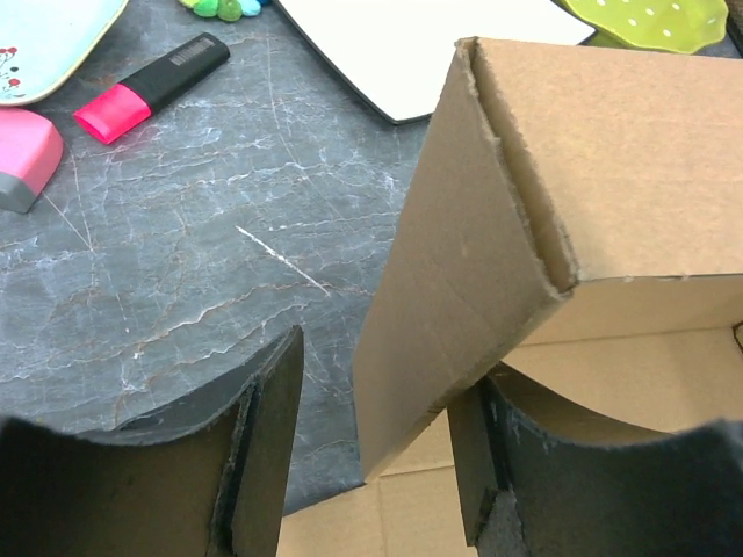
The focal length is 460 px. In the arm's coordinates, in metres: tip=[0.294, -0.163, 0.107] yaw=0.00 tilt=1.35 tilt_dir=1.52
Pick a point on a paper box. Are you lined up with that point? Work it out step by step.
Paper box: at (571, 231)
Where the gripper would land if lowered vertically: (337, 399)
Gap right in the image ≈ 0.013 m
Gap up in the image ≈ -0.014 m, after correcting for the viewing angle (in raw pixels, the point is above the landing spot)
Image right, in the arm's axes = (cos(yaw), sin(yaw)) = (cos(0.00), sin(0.00)) = (1.000, 0.000)
Image up, in the arm's axes = (-sin(yaw), cos(yaw)) = (0.000, 1.000)
Move = gap right * image right + gap up * image up = 0.013 * (1.000, 0.000) + (-0.014) * (0.000, 1.000) = (0.013, -0.014) m
Goal = tip + move = (0.294, -0.163) + (0.013, -0.014) = (0.307, -0.177) m
Distance to move = sqrt(0.013^2 + (-0.014)^2) = 0.019 m
Lined up (within 0.02 m)? 0.019 < 0.02, so yes
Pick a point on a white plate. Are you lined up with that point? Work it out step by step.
White plate: at (48, 35)
Where the gripper would land if lowered vertically: (337, 399)
Gap right in the image ≈ -0.188 m
Gap up in the image ≈ 0.210 m
Image right, in the arm's axes = (cos(yaw), sin(yaw)) = (cos(0.00), sin(0.00)) = (1.000, 0.000)
Image up, in the arm's axes = (-sin(yaw), cos(yaw)) = (0.000, 1.000)
Move = gap right * image right + gap up * image up = -0.188 * (1.000, 0.000) + 0.210 * (0.000, 1.000) = (-0.188, 0.210) m
Goal = tip + move = (0.294, -0.163) + (-0.188, 0.210) = (0.106, 0.047) m
Distance to move = sqrt((-0.188)^2 + 0.210^2) = 0.282 m
Lined up (within 0.02 m)? 0.282 >= 0.02, so no
